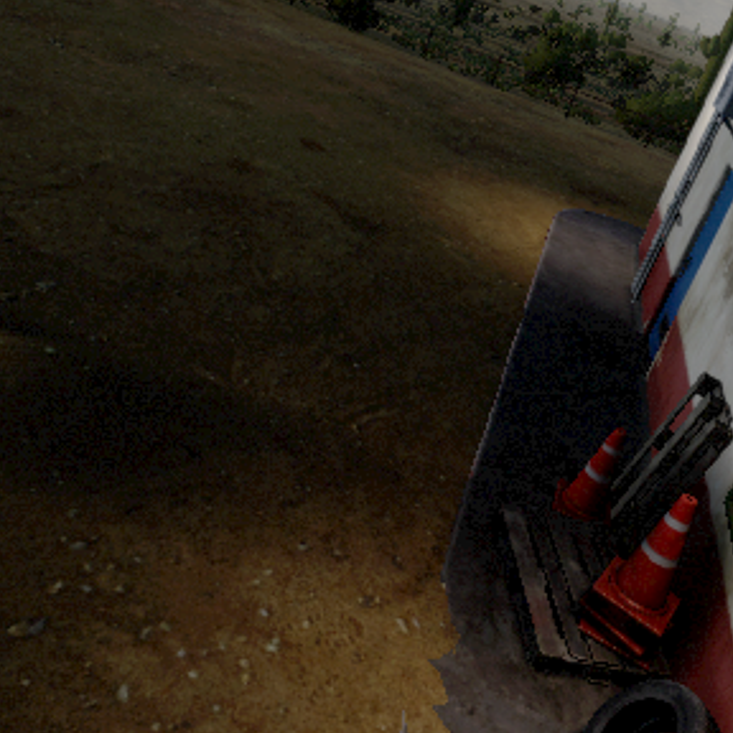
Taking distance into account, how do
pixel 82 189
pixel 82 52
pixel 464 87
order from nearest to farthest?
pixel 82 189 < pixel 82 52 < pixel 464 87

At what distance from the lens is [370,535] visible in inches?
202

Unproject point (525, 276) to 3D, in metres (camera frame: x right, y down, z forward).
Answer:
(2.01, -1.19, 10.09)

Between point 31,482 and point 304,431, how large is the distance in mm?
1764

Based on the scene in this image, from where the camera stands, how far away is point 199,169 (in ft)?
31.8

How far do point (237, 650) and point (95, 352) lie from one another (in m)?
2.59

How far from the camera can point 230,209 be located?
29.0 feet

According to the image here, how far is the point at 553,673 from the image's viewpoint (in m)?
4.69

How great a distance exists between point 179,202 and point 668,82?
64.3 meters

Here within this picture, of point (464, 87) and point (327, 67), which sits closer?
point (327, 67)

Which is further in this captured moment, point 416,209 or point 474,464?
point 416,209

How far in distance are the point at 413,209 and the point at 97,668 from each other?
7.83 meters

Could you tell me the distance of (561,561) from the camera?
208 inches

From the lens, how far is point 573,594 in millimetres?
5049

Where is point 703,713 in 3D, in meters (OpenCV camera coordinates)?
(1.52, 1.52, 3.83)

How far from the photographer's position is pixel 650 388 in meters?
7.95

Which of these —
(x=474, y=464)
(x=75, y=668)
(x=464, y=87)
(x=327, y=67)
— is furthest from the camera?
(x=464, y=87)

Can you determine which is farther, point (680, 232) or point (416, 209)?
point (416, 209)

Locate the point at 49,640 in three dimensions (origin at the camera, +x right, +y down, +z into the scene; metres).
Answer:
(-1.42, 1.19, 3.97)

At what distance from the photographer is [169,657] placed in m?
4.05

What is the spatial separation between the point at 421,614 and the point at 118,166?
627 centimetres

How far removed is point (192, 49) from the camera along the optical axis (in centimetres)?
1479

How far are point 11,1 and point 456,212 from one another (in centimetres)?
895
